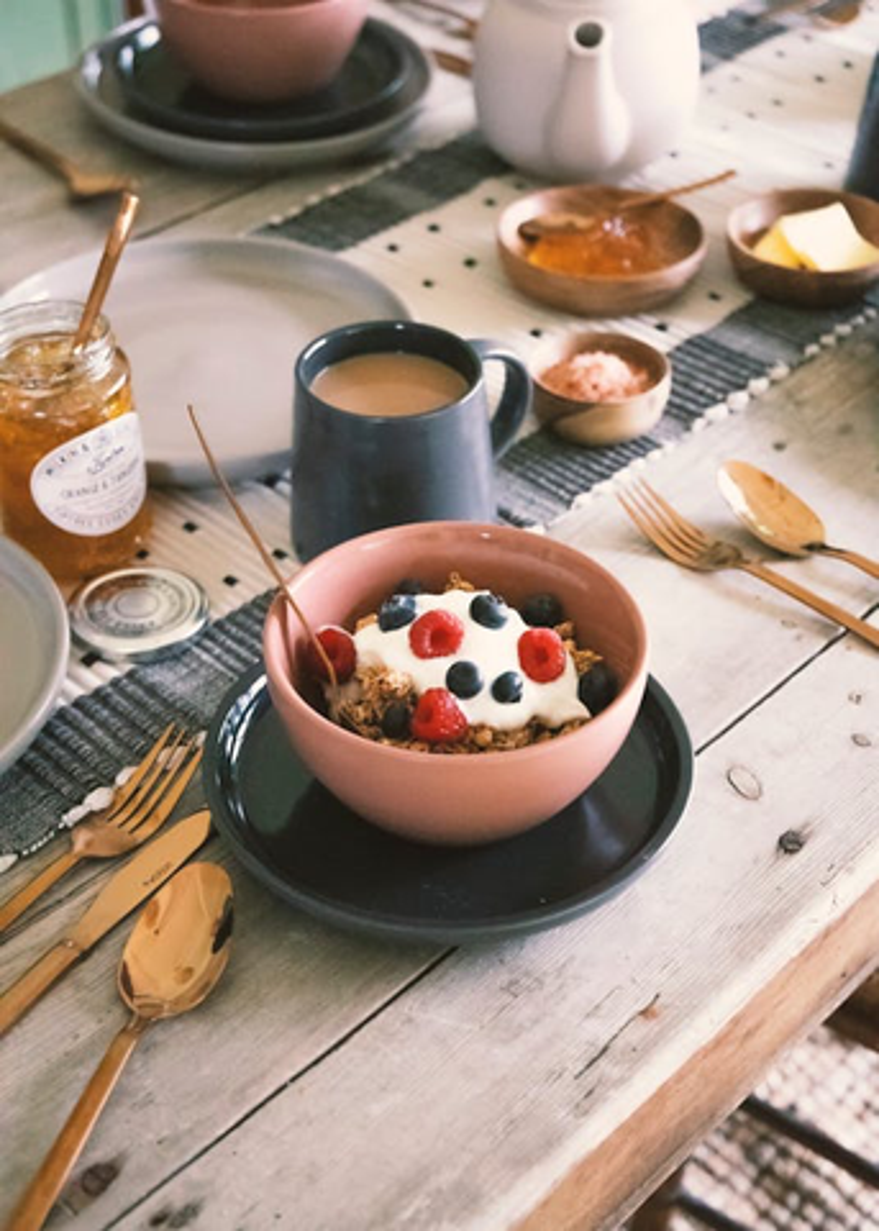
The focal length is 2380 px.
Judging by the image, how wide do you think the dark blue ceramic mug at (398, 437) is? Give it in mm.
120 mm

What's the camera's distance to the pink bowl at (454, 778)? Give it in mm.
909 mm

Does the pink bowl at (454, 778) fit in 200 mm of space side to side?
yes

What does the bowl of granola with berries at (454, 675) measure across? Give it in mm.
150 mm

